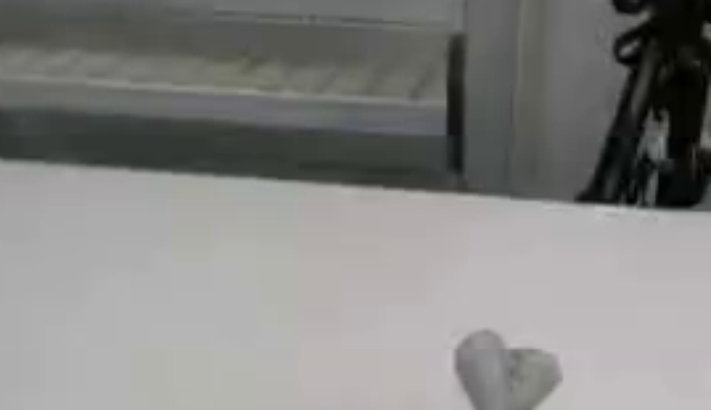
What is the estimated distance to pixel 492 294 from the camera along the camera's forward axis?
18.86 inches

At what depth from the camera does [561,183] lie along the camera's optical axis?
1.45m

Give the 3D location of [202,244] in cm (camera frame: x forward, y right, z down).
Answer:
(55.7, -9.2, 2.5)

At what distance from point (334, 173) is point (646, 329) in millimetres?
1045

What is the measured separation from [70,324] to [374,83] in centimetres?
70.0

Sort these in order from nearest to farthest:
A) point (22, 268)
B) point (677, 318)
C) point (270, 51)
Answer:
1. point (677, 318)
2. point (22, 268)
3. point (270, 51)

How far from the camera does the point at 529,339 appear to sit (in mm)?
436

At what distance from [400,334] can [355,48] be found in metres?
0.86

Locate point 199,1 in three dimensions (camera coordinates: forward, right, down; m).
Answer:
(1.451, -0.239, -0.318)

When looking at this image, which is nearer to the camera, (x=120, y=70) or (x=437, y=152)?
(x=120, y=70)

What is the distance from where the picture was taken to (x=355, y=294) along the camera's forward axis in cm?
48.6

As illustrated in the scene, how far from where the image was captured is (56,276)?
525mm

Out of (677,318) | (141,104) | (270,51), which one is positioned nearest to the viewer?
(677,318)

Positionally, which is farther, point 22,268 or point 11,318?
point 22,268

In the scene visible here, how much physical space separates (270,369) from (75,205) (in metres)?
0.26

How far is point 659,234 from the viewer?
1.785ft

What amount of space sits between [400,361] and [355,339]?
1.21 inches

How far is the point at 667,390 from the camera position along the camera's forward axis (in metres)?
0.39

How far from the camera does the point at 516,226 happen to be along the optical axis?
0.56 m

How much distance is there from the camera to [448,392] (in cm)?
39.8

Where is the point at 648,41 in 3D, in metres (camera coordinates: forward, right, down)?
(0.950, 0.326, -0.182)

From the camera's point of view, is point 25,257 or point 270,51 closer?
point 25,257

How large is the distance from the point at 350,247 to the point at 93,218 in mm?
175
